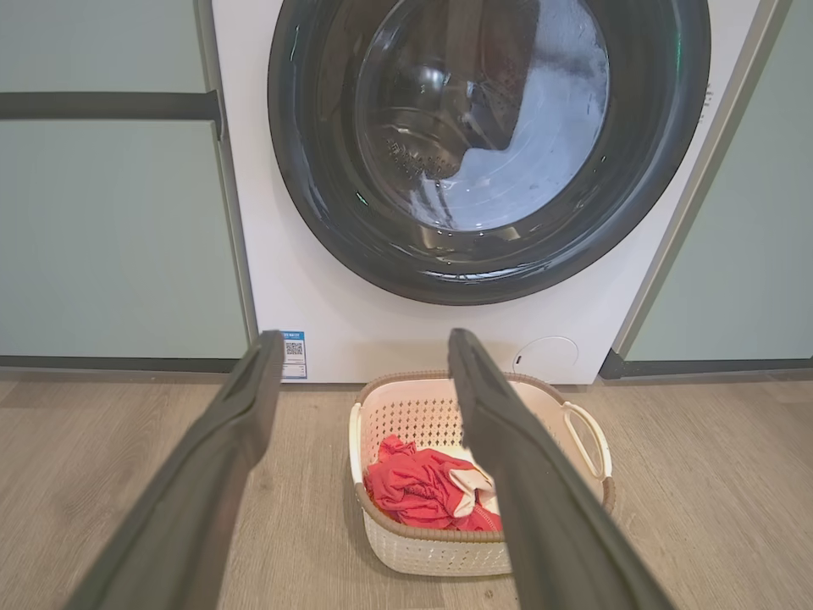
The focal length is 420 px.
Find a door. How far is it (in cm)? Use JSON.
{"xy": [313, 212], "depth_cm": 53.0}
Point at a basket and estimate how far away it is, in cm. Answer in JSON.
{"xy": [423, 551], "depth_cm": 45.4}
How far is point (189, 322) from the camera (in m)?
0.672
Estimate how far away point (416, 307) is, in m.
0.662
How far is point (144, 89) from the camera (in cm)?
47.1
